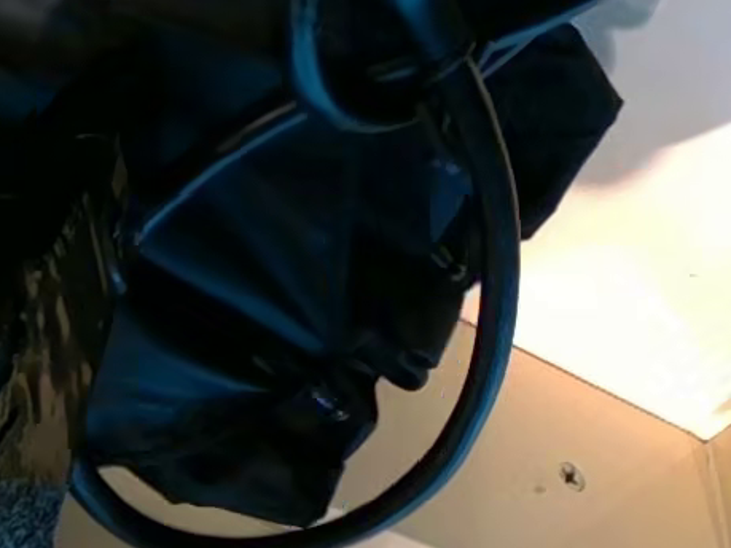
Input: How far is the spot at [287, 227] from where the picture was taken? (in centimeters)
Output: 15.0 cm
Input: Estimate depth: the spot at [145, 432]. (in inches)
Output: 6.6 in
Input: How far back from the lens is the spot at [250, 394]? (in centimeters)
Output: 16.3 cm
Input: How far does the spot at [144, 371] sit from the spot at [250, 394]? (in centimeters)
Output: 1.7 cm
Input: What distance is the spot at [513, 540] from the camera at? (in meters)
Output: 0.238 m
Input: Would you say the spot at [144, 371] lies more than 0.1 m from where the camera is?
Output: yes
